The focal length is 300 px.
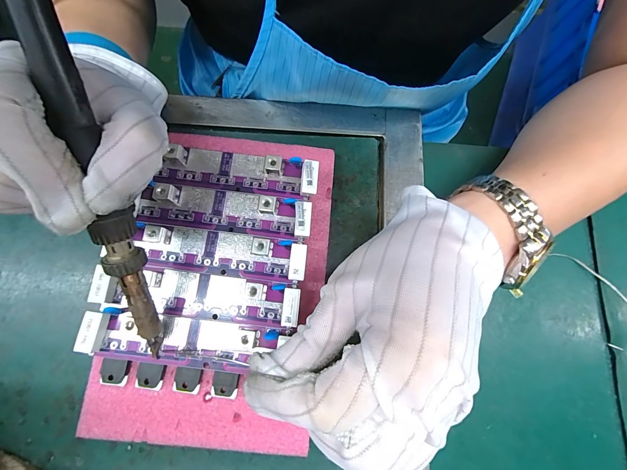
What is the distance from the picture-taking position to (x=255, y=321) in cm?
18.4

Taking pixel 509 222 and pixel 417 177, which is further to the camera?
pixel 417 177

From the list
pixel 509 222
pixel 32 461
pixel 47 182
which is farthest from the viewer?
pixel 32 461

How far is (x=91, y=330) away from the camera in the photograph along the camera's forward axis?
17.3 centimetres

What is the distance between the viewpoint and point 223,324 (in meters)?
0.184

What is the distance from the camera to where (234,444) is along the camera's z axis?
7.02 inches

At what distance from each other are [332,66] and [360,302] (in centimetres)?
13.8

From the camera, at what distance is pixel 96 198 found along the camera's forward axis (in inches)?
4.68

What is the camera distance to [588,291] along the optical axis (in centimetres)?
21.1

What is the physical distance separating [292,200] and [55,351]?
0.609ft

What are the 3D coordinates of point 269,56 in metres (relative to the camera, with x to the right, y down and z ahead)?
(-0.029, -0.116, 0.197)

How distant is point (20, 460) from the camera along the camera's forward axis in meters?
0.182

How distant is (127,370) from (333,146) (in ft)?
0.670

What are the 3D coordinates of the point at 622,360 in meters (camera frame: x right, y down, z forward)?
(0.203, 0.083, 0.199)

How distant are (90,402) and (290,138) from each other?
0.217 meters

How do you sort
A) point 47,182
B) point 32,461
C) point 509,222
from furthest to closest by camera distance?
point 32,461
point 509,222
point 47,182

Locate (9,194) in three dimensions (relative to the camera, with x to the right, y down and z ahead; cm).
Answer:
(-11.6, -1.6, 11.6)

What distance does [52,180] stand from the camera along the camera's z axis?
0.113m

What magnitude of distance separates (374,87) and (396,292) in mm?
132

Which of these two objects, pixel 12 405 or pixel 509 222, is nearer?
pixel 509 222

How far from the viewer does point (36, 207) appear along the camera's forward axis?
0.370 ft

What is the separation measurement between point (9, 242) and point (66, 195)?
0.150m

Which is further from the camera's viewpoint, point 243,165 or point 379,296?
point 243,165
